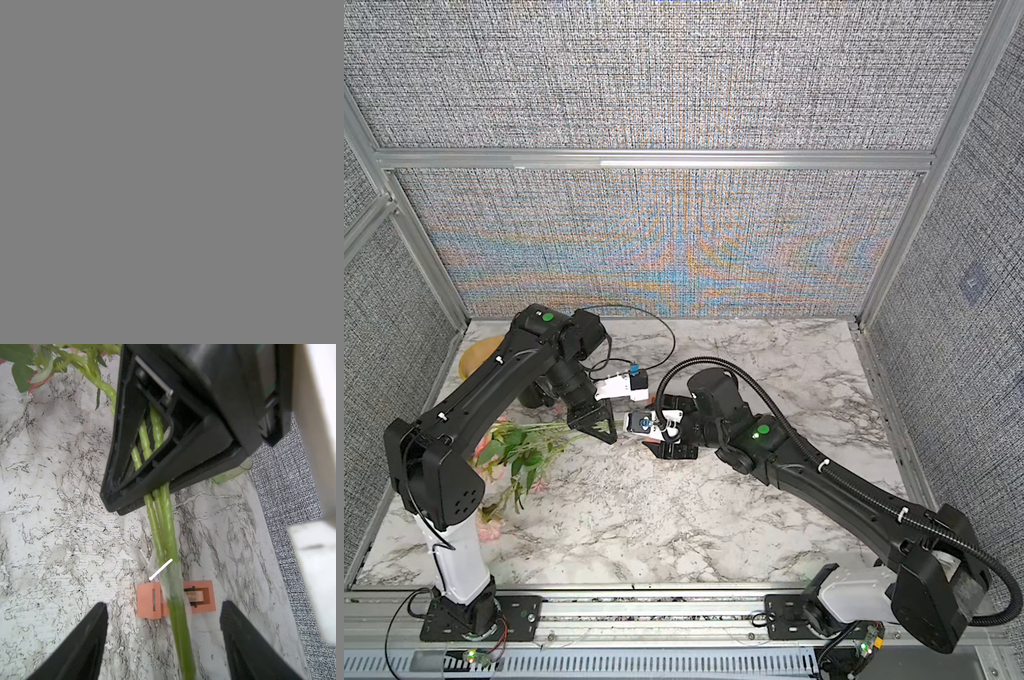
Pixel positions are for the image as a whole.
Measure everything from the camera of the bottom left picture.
The depth at the orange tape dispenser seen at <148, 599> is 27 cm.
The depth at the spot at <183, 632> is 9 cm.
The depth at the spot at <121, 593> is 30 cm.
The depth at the spot at <222, 560> is 44 cm.
The depth at the spot at <54, 624> is 24 cm.
The depth at the spot at <174, 610> is 9 cm.
The spot at <218, 641> is at a depth of 36 cm.
The spot at <124, 613> is at a depth of 29 cm.
